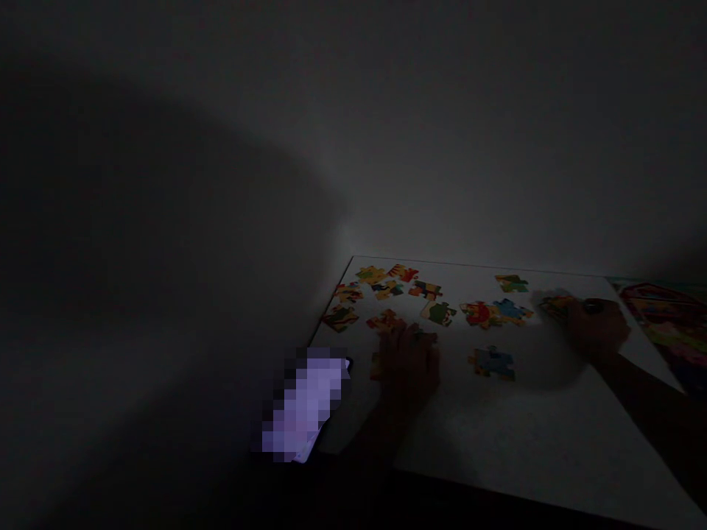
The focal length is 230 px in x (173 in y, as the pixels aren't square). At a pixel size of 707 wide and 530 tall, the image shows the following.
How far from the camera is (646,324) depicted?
0.36m

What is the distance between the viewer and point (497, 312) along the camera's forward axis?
41.3 cm

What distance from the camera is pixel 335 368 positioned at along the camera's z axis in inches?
16.03

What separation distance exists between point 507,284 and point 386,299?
26.9 centimetres

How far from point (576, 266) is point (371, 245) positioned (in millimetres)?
479

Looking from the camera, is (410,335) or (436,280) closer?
(410,335)

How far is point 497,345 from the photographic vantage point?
1.203 ft

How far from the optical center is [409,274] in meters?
0.52

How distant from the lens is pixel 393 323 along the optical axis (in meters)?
0.42

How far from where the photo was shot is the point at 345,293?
50.3cm

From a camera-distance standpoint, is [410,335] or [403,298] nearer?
[410,335]

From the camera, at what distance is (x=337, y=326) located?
0.44 m

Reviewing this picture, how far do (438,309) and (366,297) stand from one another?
150mm

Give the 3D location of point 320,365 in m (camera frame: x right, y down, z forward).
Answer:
(-0.058, 0.240, 0.419)

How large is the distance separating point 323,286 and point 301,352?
6.45 inches

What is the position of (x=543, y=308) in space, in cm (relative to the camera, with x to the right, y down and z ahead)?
(36.5, 11.2, 40.1)

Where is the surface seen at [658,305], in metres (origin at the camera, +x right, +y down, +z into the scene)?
(0.605, 0.107, 0.385)

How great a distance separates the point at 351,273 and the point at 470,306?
0.28 meters

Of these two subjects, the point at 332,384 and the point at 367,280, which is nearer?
the point at 332,384

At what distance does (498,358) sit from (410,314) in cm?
17.2

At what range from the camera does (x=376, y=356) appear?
1.244 feet
